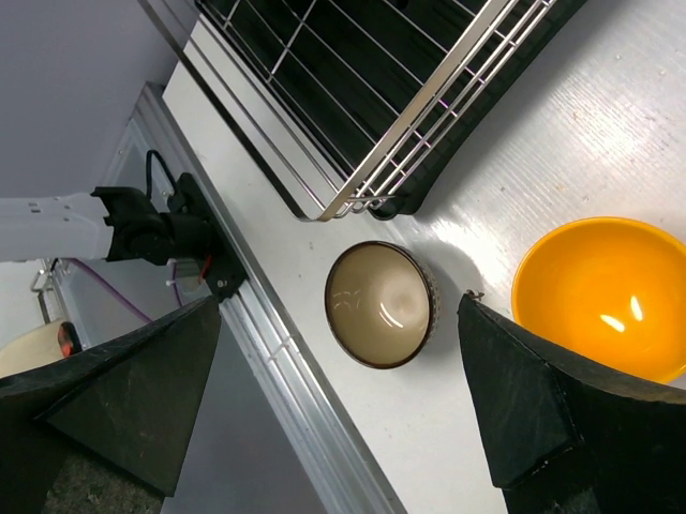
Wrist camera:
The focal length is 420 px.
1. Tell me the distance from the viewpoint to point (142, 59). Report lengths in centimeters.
Approx. 65.5 cm.
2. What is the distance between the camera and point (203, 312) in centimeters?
Approx. 13.4 cm.
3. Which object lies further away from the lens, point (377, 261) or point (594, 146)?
Point (377, 261).
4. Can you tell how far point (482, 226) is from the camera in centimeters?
Approx. 36.7 cm.
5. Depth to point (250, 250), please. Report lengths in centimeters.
Approx. 55.7 cm.
